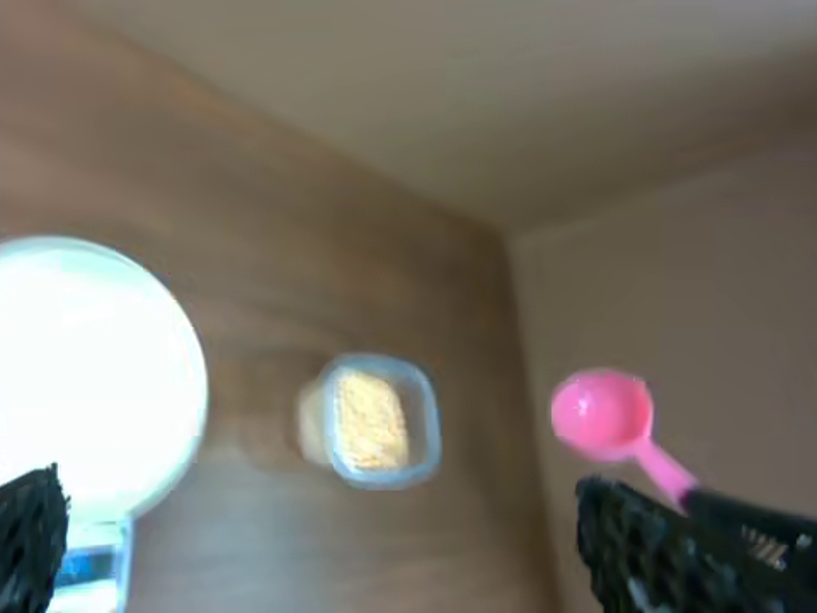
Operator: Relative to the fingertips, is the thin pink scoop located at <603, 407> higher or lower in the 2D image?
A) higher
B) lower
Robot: A
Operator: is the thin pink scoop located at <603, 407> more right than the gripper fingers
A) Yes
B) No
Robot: A
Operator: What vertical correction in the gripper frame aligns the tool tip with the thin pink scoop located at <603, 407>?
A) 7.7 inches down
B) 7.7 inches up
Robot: A
